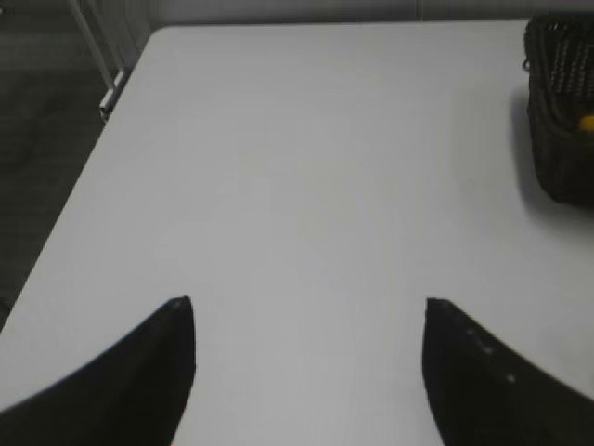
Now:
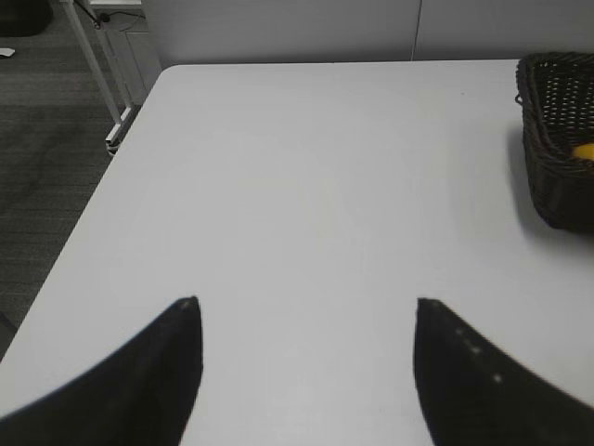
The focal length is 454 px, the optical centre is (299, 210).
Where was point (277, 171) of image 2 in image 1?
[271, 143]
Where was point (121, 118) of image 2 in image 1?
[113, 83]
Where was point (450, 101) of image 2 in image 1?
[453, 66]
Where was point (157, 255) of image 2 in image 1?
[149, 234]
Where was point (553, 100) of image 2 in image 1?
[562, 66]
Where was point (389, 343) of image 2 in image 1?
[386, 322]
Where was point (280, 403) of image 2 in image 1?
[276, 385]
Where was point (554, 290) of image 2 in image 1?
[556, 267]
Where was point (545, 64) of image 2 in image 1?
[555, 26]
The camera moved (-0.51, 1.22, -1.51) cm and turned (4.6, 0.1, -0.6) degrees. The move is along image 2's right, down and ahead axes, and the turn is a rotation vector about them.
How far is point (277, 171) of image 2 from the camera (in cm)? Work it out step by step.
In image 1: (271, 143)
Lens distortion: small
With the camera's turn undone = (271, 143) rotated by (-4.6, -0.1, 0.6) degrees = (271, 180)
Shift in y = 180 - 171 = 9 px, too small to triangulate
Estimated depth: about 53.4 cm
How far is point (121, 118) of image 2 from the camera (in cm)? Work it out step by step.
In image 1: (113, 83)
Lens distortion: small
With the camera's turn undone = (113, 83) rotated by (-4.6, -0.1, 0.6) degrees = (117, 120)
Shift in x = 117 - 121 = -4 px, too small to triangulate
Estimated depth: about 174.3 cm
